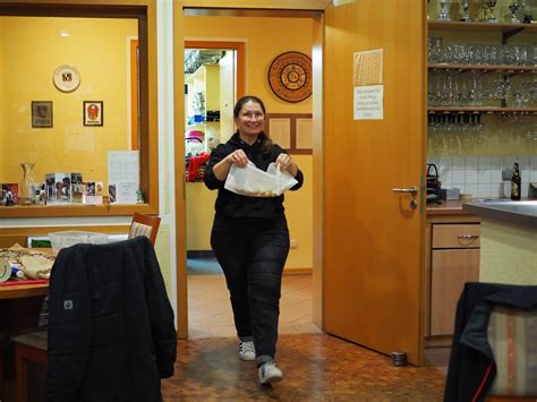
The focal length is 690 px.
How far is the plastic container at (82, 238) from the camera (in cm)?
285.0
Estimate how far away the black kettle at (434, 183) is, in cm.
427.3
